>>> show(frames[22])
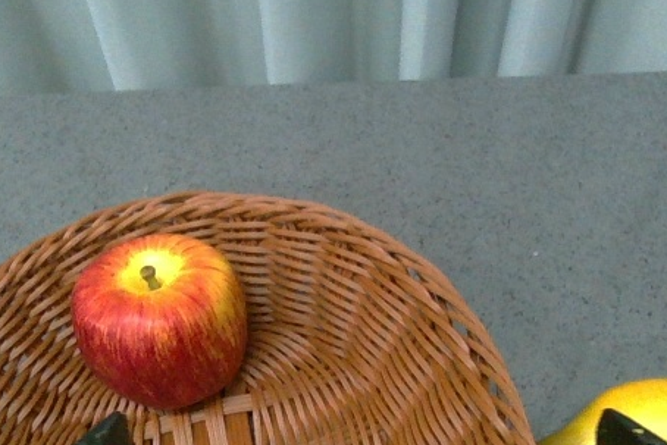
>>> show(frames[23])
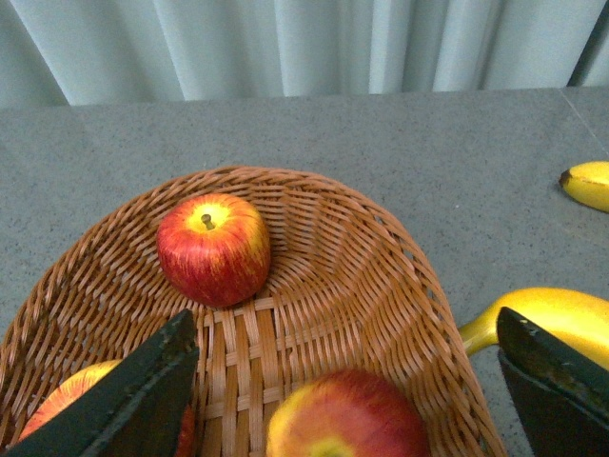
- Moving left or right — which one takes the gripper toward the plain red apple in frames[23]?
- left
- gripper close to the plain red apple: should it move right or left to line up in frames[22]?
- left
